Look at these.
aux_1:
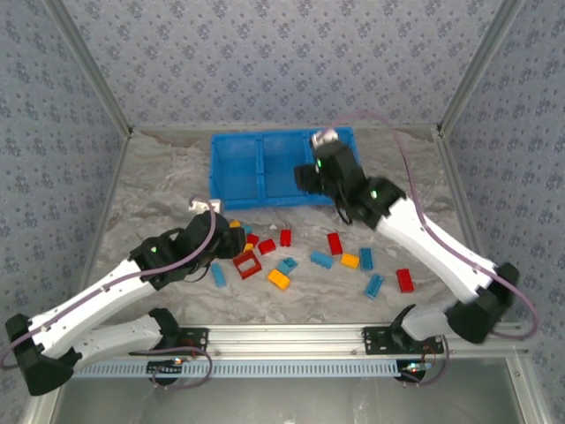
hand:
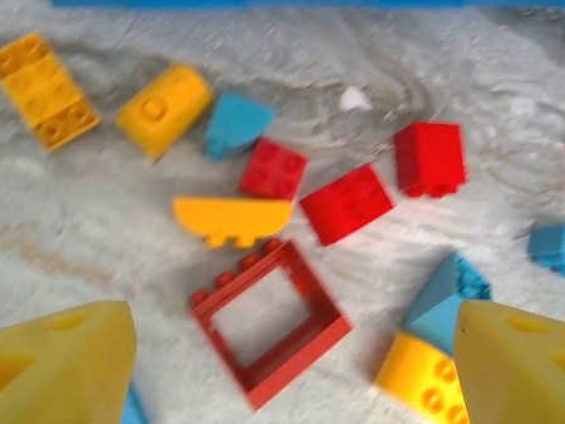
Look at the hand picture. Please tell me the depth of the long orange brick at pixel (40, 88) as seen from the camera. Roughly 260 millimeters
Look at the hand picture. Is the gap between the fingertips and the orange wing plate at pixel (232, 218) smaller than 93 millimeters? No
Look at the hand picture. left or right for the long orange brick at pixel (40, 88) Left
